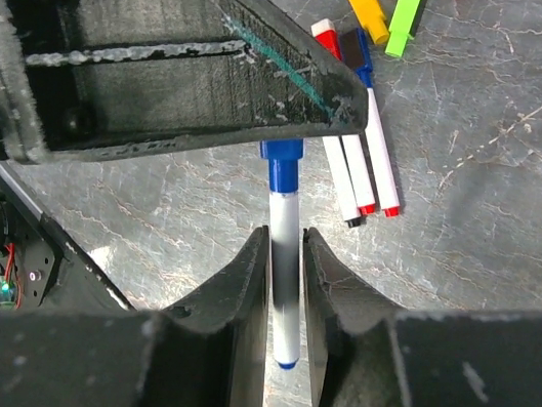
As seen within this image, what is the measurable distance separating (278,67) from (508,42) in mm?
150

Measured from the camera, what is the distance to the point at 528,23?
0.179 meters

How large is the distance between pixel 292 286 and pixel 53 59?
0.093 metres

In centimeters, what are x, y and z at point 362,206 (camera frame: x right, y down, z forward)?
(5.0, 0.2, 21.9)

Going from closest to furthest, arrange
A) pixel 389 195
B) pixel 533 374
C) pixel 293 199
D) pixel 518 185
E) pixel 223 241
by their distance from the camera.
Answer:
pixel 533 374, pixel 293 199, pixel 518 185, pixel 389 195, pixel 223 241

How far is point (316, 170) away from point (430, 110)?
74 mm

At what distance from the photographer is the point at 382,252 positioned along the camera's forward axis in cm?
22.3

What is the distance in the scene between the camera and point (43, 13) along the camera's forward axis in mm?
90

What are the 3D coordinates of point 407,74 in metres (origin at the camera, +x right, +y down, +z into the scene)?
(0.074, -0.070, 0.211)

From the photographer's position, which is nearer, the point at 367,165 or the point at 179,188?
the point at 367,165

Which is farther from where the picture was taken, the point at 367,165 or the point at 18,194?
the point at 18,194

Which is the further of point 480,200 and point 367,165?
point 367,165

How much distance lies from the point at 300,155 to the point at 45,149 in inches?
2.51

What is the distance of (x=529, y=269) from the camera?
18.5cm

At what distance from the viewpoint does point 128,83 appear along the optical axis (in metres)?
0.098

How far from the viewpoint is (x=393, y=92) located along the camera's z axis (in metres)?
0.215

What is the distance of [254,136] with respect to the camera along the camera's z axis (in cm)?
10.2

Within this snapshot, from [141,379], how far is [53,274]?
0.408 m

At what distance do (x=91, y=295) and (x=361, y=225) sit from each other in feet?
0.864

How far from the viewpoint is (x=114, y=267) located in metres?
0.351

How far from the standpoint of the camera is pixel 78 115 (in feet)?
0.324

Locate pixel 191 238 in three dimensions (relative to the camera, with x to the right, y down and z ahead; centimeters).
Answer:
(-5.9, 2.6, 30.1)

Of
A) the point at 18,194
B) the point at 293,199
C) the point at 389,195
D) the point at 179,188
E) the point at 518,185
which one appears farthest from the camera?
the point at 18,194
